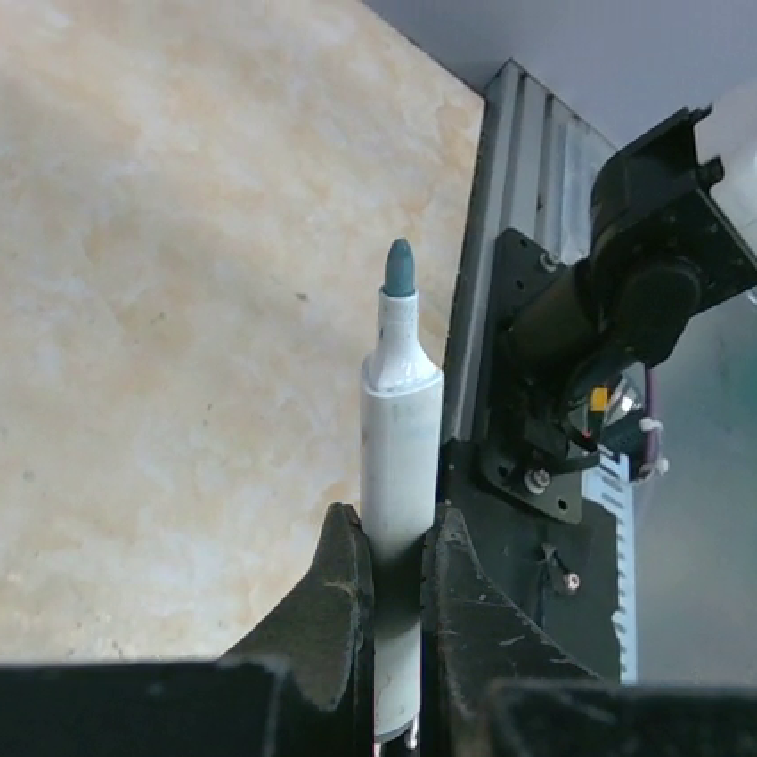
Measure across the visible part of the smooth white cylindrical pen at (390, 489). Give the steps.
True size ~ 1.2 cm
Edge pixels: (361, 488), (435, 492)
Apparent size = sqrt((435 - 361)**2 + (492 - 488)**2) = 74 px
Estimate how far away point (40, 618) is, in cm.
24.2
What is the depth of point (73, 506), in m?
0.26
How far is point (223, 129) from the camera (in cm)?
39.5
